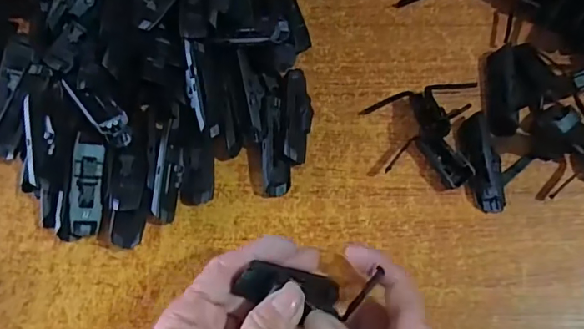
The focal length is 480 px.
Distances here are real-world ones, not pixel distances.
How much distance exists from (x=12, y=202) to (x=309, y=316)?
24.6 centimetres

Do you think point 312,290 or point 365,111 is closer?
point 312,290

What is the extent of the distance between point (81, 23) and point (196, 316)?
25.9 centimetres

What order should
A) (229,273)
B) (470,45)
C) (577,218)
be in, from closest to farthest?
1. (229,273)
2. (577,218)
3. (470,45)

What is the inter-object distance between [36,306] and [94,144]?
119 millimetres

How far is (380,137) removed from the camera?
0.37m

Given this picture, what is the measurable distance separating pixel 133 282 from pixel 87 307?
0.04m

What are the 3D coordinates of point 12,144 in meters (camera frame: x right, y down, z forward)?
(-0.204, -0.014, 0.351)

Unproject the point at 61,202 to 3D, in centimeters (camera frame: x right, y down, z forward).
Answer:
(-16.0, 2.6, 33.4)

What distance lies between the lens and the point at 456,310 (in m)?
0.32

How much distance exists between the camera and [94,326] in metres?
0.33

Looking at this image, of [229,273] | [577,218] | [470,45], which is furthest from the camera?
[470,45]

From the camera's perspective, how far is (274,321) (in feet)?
0.79

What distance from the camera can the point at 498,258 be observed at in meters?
0.33

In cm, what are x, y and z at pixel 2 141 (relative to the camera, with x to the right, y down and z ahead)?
(-21.1, -1.7, 35.2)

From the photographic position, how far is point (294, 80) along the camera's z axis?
0.36 meters

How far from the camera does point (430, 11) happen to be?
1.314 ft

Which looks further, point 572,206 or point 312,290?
point 572,206

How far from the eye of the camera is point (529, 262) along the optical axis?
32.9 centimetres

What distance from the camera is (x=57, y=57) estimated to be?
0.37 meters

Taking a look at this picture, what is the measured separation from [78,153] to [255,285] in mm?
168

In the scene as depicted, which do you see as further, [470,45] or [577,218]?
[470,45]

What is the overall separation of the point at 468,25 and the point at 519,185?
0.455 ft
